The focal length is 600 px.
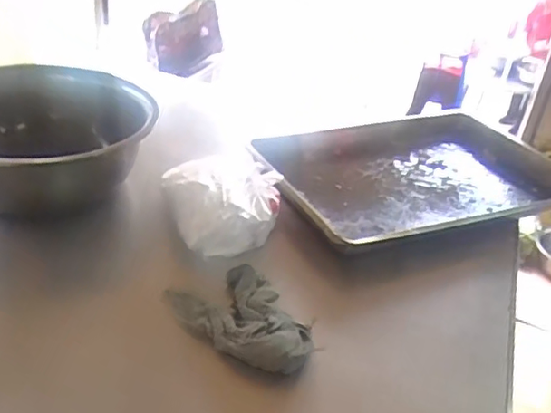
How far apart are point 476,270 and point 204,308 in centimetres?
49.0

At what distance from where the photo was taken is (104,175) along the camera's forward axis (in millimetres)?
1006

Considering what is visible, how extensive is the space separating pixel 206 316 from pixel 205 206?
0.649ft

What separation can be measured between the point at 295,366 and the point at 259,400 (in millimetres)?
62

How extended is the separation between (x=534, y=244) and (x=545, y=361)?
0.67 meters

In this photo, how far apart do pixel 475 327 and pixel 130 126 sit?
26.71 inches

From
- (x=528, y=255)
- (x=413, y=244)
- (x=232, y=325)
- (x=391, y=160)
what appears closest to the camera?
(x=232, y=325)

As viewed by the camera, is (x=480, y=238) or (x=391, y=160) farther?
(x=391, y=160)

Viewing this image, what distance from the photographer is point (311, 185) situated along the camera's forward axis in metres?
1.18

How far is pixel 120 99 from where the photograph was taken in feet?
3.77

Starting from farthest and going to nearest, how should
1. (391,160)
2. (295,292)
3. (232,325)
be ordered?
(391,160) > (295,292) > (232,325)

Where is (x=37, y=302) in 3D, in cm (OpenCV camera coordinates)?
(-41.6, 16.9, 102.1)

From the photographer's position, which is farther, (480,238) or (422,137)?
(422,137)

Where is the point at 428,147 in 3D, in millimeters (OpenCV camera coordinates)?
(340, -132, 1349)

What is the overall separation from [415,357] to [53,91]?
2.727 feet

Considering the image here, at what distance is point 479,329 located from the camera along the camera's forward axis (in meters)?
0.87

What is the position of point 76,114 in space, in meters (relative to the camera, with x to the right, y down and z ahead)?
(-0.386, -0.179, 1.138)

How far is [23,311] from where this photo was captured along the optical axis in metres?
1.02

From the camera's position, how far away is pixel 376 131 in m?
1.34

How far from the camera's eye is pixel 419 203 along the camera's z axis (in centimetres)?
116.1

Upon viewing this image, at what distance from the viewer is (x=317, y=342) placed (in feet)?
2.62

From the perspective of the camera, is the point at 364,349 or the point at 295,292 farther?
the point at 295,292

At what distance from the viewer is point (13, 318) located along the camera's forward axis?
102.5 cm
